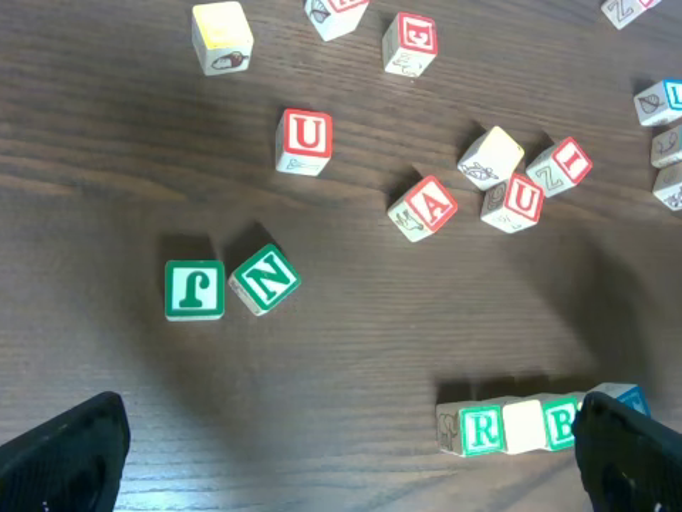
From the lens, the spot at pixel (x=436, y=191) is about 30.8 centimeters away.
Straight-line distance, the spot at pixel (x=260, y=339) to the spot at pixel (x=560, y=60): 36.4 centimeters.
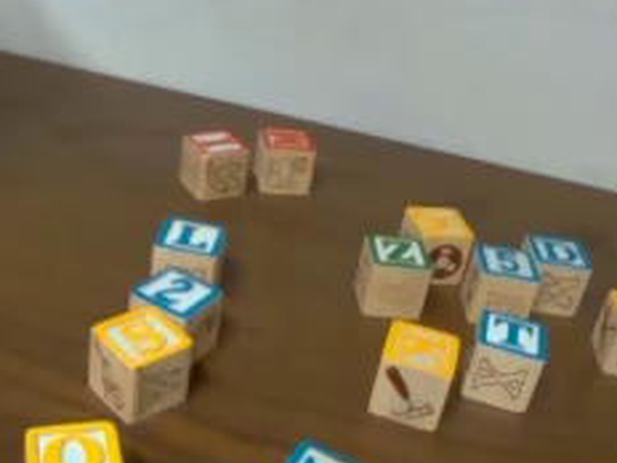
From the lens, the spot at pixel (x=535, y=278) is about 42.2 centimeters away.
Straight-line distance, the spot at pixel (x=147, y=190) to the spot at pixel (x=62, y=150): 6.5 centimeters.
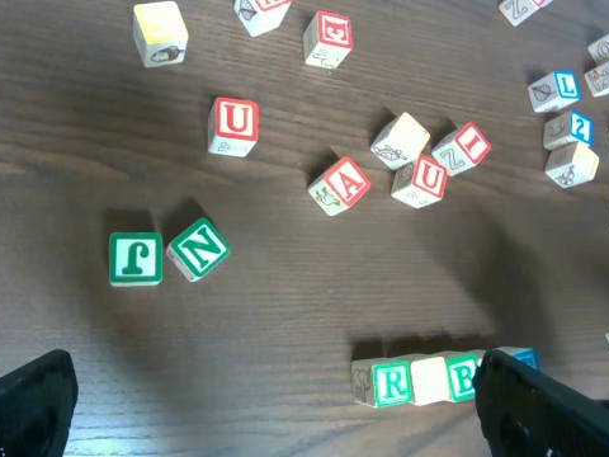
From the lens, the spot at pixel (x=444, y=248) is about 37.3 centimeters away.
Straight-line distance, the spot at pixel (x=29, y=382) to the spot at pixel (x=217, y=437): 22.0 centimeters.
